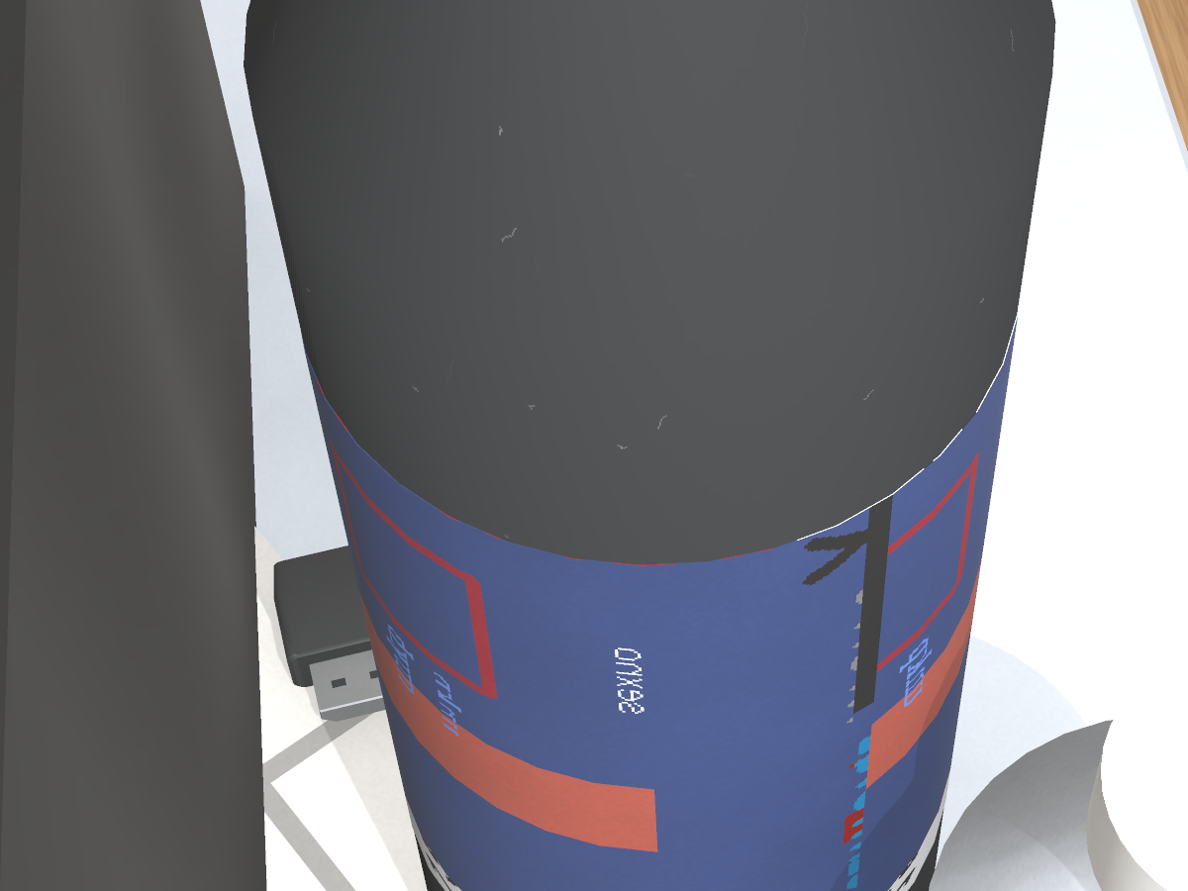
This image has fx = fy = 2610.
> Who is nearer to the camera, the point at [209, 411] or the point at [611, 337]?
(A) the point at [209, 411] (B) the point at [611, 337]
B
> The plug seen at [327, 633] — depth?
(A) 22.3 cm (B) 41.3 cm
B
> what is distance between the plug seen at [327, 633] and the point at [209, 411]
(A) 4.3 cm (B) 8.6 cm
A
> is the point at [733, 723] closer than 10 cm to the camera
(A) Yes (B) No
B
> Along the viewing direction, how far away is the point at [218, 580]?
(A) 38.2 cm (B) 61.6 cm
A
> Compute the depth of the point at [954, 803] in camera coordinates.
(A) 40.5 cm (B) 73.5 cm
A
> Between the point at [660, 688] and the point at [717, 80], what's closest to the camera?
(A) the point at [717, 80] (B) the point at [660, 688]
A
> So how far is the point at [733, 723] from the point at [611, 337]?
(A) 3.1 cm (B) 4.7 cm (C) 7.1 cm
C
